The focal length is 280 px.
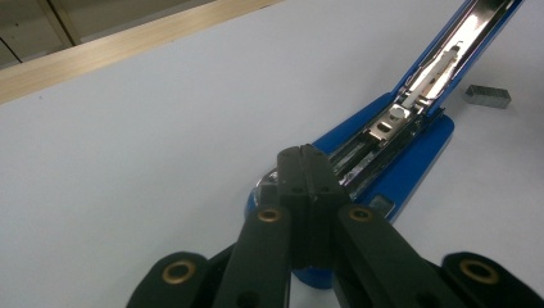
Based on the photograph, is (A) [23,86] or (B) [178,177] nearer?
(B) [178,177]

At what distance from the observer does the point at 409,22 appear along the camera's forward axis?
0.280 metres

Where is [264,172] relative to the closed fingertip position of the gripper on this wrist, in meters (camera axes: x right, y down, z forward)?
(-0.014, 0.003, 0.043)

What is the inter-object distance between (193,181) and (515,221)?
0.165 metres

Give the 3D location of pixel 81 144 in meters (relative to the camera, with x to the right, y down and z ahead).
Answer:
(-0.116, -0.006, 0.169)

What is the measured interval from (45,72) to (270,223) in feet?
0.969

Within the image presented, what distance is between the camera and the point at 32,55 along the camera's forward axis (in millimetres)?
1046

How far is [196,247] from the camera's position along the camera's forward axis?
12.7 cm

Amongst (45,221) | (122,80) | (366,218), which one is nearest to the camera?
(366,218)

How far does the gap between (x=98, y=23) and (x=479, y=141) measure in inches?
55.74

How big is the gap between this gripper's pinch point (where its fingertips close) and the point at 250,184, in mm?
43

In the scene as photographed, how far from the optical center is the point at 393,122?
0.139 m

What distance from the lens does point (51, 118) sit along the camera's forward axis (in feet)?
0.601

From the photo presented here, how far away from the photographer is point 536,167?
0.159 m

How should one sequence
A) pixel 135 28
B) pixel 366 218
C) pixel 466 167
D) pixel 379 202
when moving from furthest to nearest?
pixel 135 28
pixel 466 167
pixel 379 202
pixel 366 218

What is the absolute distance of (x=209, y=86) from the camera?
20.8 centimetres

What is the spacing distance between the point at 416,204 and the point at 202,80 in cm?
16.8

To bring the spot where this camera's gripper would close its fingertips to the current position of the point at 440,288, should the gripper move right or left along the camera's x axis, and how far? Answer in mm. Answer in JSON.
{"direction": "right", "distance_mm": 20}

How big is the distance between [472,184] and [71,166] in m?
0.224

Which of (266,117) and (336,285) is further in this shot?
(266,117)

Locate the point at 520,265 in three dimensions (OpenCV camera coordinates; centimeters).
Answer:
(11.0, 4.9, 12.2)

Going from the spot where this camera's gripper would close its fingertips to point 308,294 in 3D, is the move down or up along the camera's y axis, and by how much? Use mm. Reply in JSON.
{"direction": "down", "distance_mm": 50}

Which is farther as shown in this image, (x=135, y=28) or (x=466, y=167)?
(x=135, y=28)

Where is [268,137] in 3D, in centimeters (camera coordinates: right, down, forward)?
(-0.2, -1.0, 17.3)

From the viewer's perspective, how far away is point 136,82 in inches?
8.26

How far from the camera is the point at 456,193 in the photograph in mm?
147

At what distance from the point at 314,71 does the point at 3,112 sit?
22.2 centimetres
